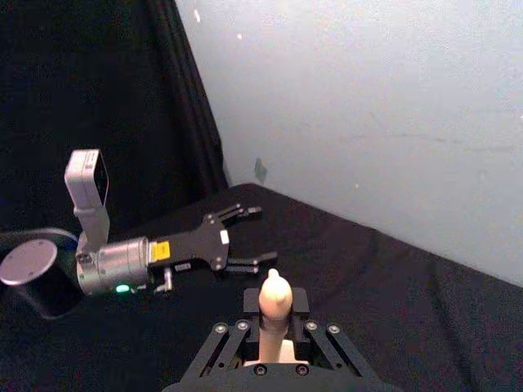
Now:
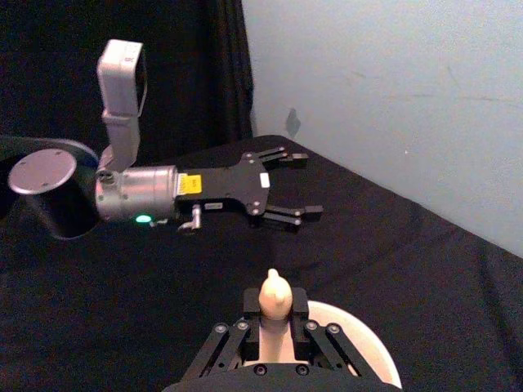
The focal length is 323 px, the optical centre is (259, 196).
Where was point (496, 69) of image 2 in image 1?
[405, 111]
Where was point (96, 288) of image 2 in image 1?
[88, 360]
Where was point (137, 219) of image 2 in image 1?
[117, 289]
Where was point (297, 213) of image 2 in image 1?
[255, 262]
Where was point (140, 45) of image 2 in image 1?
[97, 152]
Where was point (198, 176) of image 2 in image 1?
[167, 243]
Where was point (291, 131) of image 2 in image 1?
[260, 178]
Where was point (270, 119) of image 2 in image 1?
[240, 169]
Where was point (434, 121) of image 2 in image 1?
[372, 157]
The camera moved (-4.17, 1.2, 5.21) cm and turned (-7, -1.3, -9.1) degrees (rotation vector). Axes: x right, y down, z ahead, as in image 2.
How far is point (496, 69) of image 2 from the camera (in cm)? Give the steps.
In image 1: (405, 111)
Lens distortion: small
Without the rotation = (405, 111) rotated by (7, 1.3, 9.1) degrees = (435, 93)
Parallax in x = 435 - 496 = -61 px
Pixels from centre = 435 - 259 = 176 px
Depth = (focal length * move right - pixels from centre * move ahead) / parallax = (323 * (-4.17) - 176 * 5.21) / (-61) = (-1346.91 - 916.96) / (-61) = -2263.87 / (-61) = 37.1 cm
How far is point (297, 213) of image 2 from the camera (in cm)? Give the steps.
In image 1: (255, 262)
Lens distortion: small
Without the rotation = (255, 262) rotated by (7, 1.3, 9.1) degrees = (255, 221)
Parallax in x = 255 - 297 = -42 px
Pixels from centre = 255 - 259 = -4 px
Depth = (focal length * move right - pixels from centre * move ahead) / parallax = (323 * (-4.17) - (-4) * 5.21) / (-42) = (-1346.91 - (-20.84)) / (-42) = -1326.07 / (-42) = 31.6 cm
